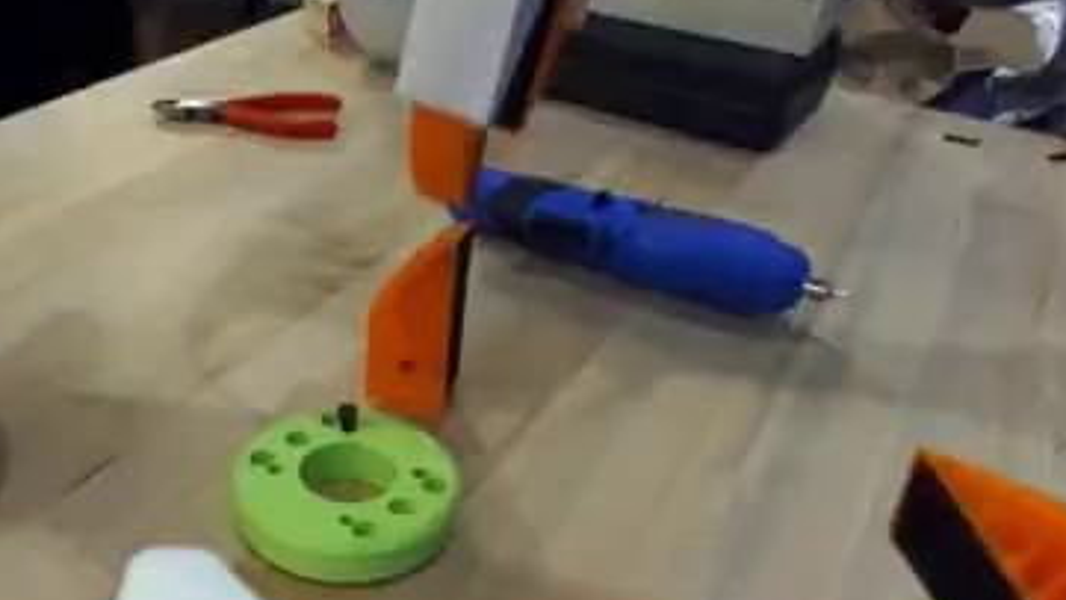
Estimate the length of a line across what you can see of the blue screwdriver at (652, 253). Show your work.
True size ≈ 4.3 cm
Opposite edges: (643, 285), (665, 208)
Apparent size = √((665 - 643)² + (285 - 208)²) = 80 px
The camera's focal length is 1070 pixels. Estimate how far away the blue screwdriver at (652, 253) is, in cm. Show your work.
Distance from the camera = focal length × true size / apparent size = 1070 × 4.3 / 80 = 57.5 cm
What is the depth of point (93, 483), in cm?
44.0
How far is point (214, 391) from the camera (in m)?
0.497
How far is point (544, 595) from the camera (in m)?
0.404
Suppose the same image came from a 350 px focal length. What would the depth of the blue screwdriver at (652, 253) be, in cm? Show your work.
Distance from the camera = focal length × true size / apparent size = 350 × 4.3 / 80 = 18.8 cm
